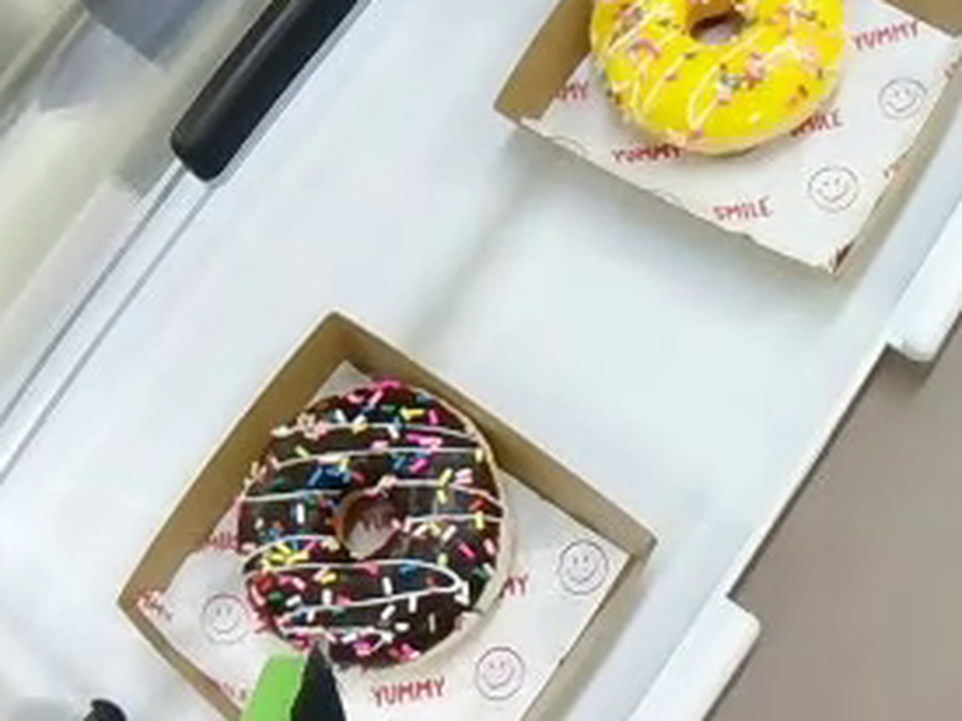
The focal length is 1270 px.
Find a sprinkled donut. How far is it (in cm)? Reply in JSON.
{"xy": [369, 519], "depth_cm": 39.1}
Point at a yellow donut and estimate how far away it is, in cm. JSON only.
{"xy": [718, 92], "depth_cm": 43.9}
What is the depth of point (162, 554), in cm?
41.2
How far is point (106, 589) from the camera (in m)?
0.42
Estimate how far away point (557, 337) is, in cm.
44.3
